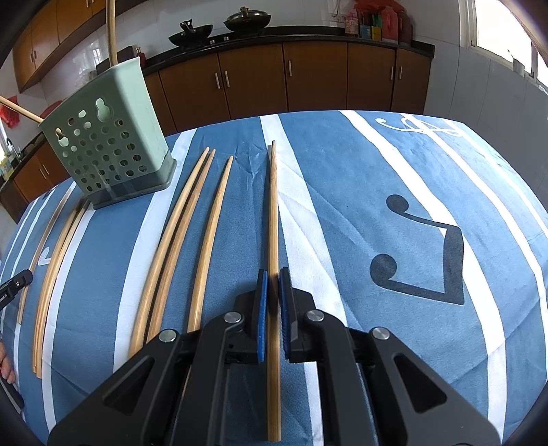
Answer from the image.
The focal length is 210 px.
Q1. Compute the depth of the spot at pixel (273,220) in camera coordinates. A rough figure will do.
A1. Around 16 centimeters.

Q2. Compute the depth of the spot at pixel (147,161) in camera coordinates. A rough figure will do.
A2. Around 18 centimeters.

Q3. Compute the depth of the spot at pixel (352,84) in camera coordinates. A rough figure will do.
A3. Around 112 centimeters.

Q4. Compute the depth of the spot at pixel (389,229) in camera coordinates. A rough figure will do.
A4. Around 15 centimeters.

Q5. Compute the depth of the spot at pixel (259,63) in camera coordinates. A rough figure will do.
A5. Around 98 centimeters.

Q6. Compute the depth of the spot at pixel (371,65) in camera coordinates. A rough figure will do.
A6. Around 100 centimeters.

